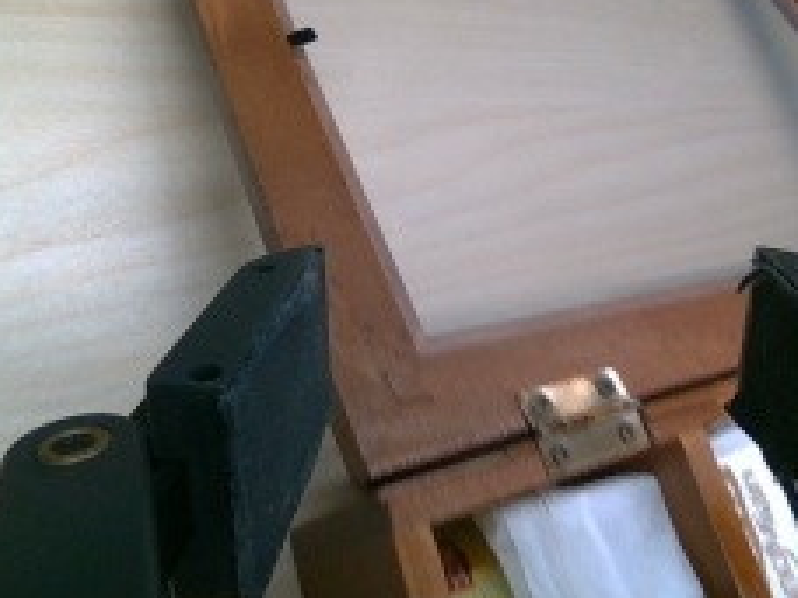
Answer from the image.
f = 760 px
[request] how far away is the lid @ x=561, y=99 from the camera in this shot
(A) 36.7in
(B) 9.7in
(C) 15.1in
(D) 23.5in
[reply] (B) 9.7in
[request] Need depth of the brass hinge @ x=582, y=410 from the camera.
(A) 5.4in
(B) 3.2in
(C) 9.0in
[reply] (A) 5.4in
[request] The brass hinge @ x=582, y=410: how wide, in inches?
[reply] 0.6in.
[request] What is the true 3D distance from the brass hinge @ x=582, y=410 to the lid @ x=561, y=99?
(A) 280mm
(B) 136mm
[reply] (B) 136mm
